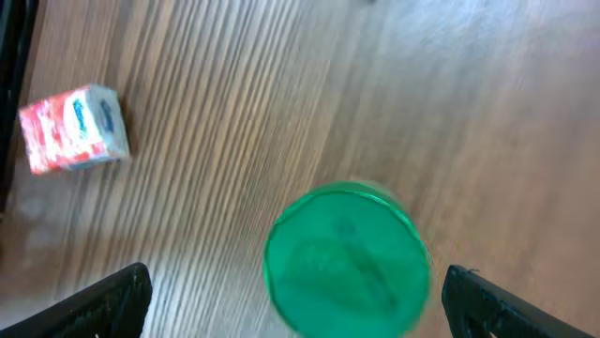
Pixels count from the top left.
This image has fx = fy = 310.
[request] In your own frame, how far and which ways do you need to move to touch the small red packet? Give it in inches.
[reply] 6.3 inches to the left, 0.5 inches up and 5.3 inches forward
[request] Relative to my gripper, is the small green-lidded jar on the left or the right?
[reply] right
[request] Along the viewing direction, how far away is the small green-lidded jar? Give it in inches.
[reply] 4.2 inches
